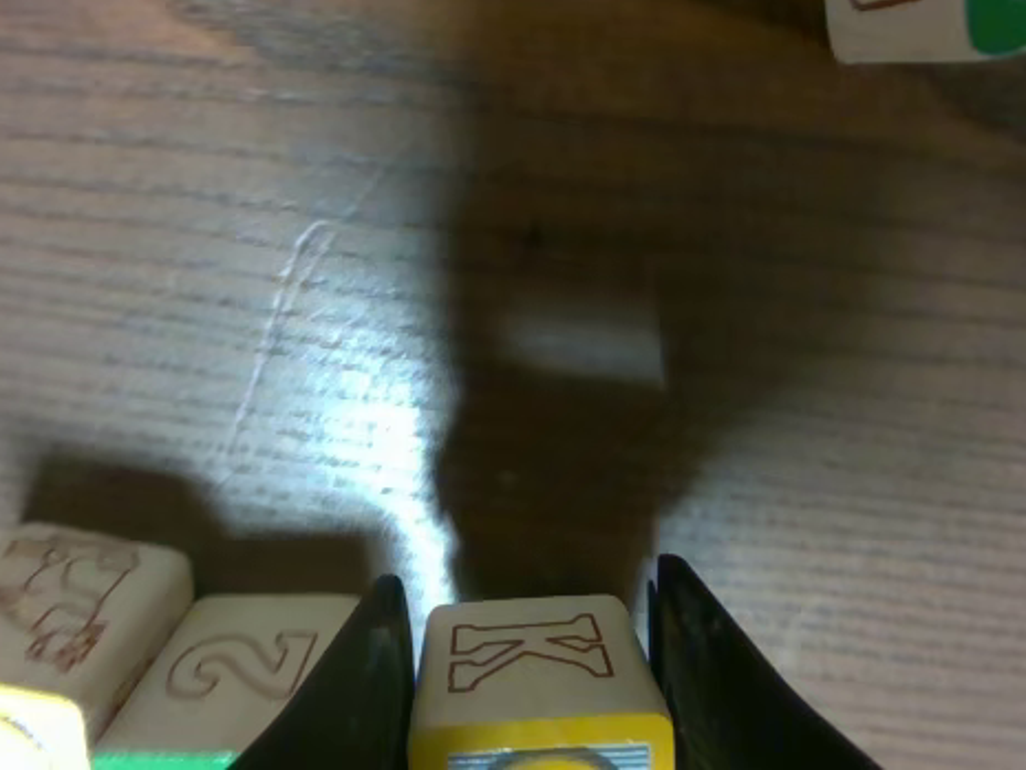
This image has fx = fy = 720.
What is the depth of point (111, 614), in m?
0.102
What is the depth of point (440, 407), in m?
0.103
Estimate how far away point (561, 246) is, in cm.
9.3
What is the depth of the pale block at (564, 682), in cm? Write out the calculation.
Physical size ≈ 2.7 cm
Edges: (420, 682), (654, 682)
Size in the image = 654 - 420 = 234 px
Distance = focal length · physical size / size in the image = 720 · 2.7 / 234 = 8.3 cm
